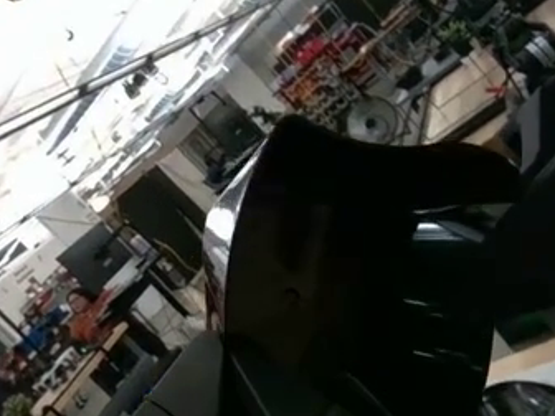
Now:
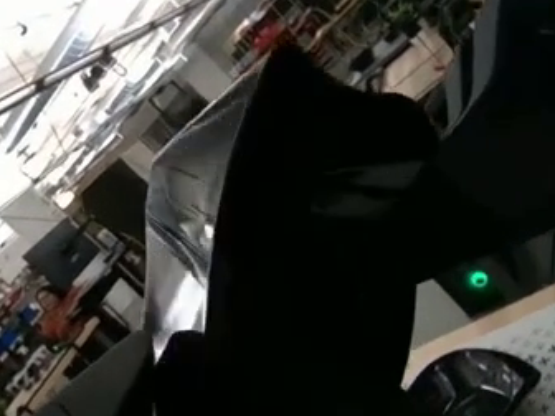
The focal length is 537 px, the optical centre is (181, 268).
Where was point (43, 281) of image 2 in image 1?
[75, 283]
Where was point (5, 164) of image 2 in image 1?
[45, 166]
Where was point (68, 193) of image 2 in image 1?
[104, 198]
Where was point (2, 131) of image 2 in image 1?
[43, 133]
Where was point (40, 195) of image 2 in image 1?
[77, 198]
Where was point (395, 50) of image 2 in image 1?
[444, 69]
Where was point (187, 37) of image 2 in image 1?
[230, 48]
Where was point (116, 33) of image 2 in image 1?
[160, 42]
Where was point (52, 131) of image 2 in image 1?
[91, 135]
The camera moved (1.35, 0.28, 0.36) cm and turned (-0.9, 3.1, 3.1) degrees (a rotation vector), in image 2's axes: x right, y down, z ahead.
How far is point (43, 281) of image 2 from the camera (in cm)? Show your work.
Match in image 1: (75, 283)
Lens distortion: small
Without the rotation = (75, 283) rotated by (0.9, -3.1, -3.1) degrees = (45, 281)
Parallax in x = 45 − 43 = 2 px, too small to triangulate
Depth ≈ 385.2 cm
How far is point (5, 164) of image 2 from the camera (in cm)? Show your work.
Match in image 1: (45, 166)
Lens distortion: small
Without the rotation = (45, 166) rotated by (0.9, -3.1, -3.1) degrees = (7, 164)
Parallax in x = 7 − 5 = 2 px, too small to triangulate
Depth ≈ 477.6 cm
